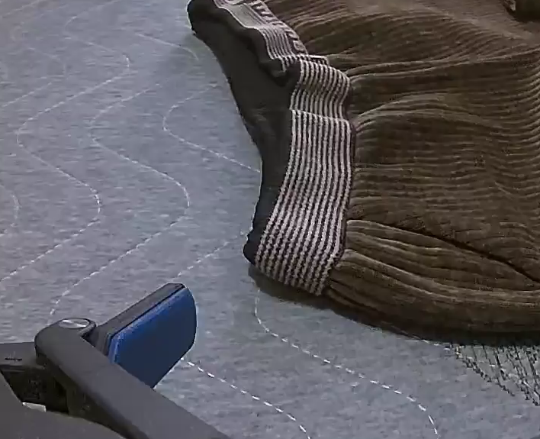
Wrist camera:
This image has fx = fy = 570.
If you measured from the camera, would the grey quilted mattress seen at (18, 117) or the striped grey waistband seen at (309, 169) be closer?
the striped grey waistband
Work out how far the spot at (396, 189) is from the camera's viewpoint. Use centimetres.
approximately 29.9 cm
Taking the spot at (55, 189) as the reference, how far behind it is the spot at (254, 53) in depth, in centimetres?
approximately 6.8 cm
Depth to the spot at (238, 224), please. Use centimetres.
approximately 31.3 cm
